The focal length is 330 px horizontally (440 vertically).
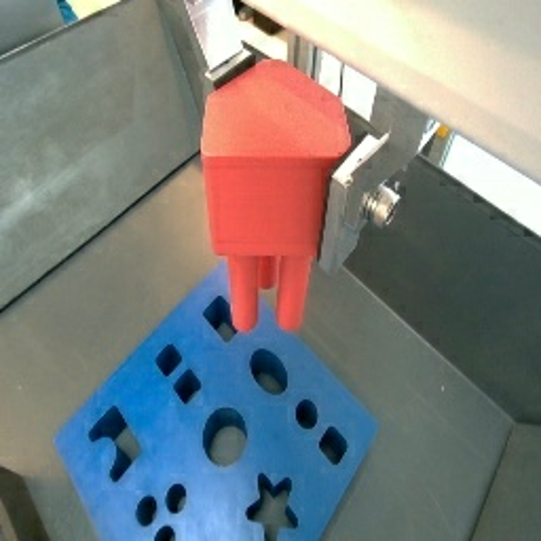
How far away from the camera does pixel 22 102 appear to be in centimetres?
42.8

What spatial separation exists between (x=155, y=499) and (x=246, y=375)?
0.121 m

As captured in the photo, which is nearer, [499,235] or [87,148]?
[499,235]

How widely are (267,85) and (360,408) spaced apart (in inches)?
10.97

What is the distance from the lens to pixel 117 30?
0.482 m

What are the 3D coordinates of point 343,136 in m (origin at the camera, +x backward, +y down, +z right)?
(-0.117, -0.036, 0.028)

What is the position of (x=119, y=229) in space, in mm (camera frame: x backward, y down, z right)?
(-510, -48, -225)

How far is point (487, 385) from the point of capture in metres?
0.389

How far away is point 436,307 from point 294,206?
338 millimetres

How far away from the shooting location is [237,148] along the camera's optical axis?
0.112m

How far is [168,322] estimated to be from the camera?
14.98 inches

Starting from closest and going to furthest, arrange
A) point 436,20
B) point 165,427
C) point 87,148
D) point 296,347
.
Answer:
1. point 436,20
2. point 165,427
3. point 296,347
4. point 87,148

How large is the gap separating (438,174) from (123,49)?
455mm

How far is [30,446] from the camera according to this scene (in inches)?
14.45

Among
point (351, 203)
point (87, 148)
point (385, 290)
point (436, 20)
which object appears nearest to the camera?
point (436, 20)

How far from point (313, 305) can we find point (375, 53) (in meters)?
0.380

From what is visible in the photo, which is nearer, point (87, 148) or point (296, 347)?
point (296, 347)

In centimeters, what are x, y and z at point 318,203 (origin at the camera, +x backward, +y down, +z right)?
(-12.1, -1.8, 2.0)

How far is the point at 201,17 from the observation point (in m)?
0.124

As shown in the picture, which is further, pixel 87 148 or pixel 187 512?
pixel 87 148

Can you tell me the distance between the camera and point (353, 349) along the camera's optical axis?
421mm

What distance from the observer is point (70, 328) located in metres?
0.433

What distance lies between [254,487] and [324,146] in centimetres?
26.7
